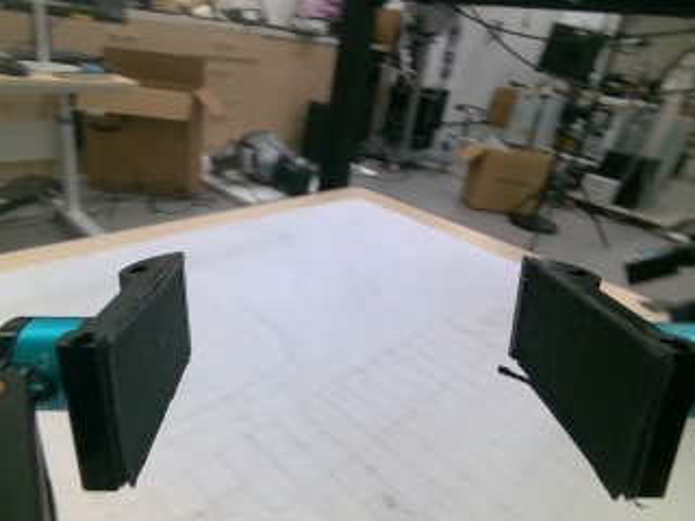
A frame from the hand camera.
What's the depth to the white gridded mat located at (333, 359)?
About 34.4 centimetres from the camera.
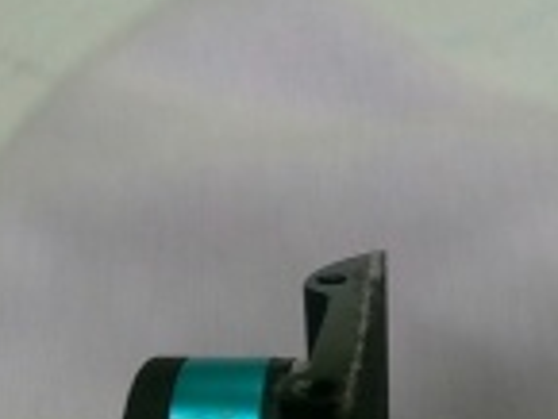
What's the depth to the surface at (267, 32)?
About 24.7 centimetres from the camera.
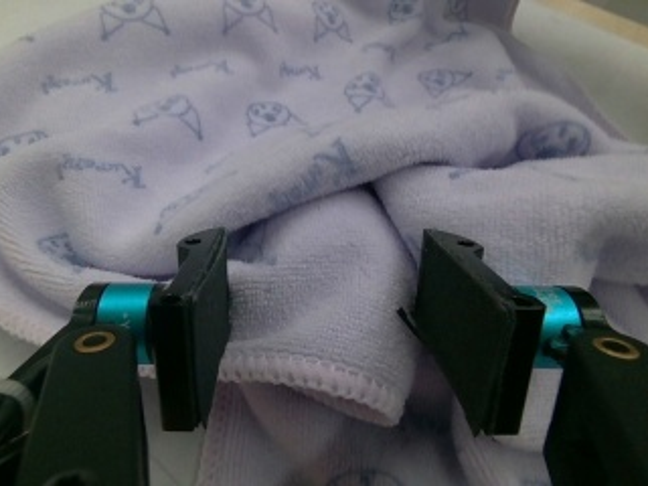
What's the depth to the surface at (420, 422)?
About 10.6 centimetres from the camera.
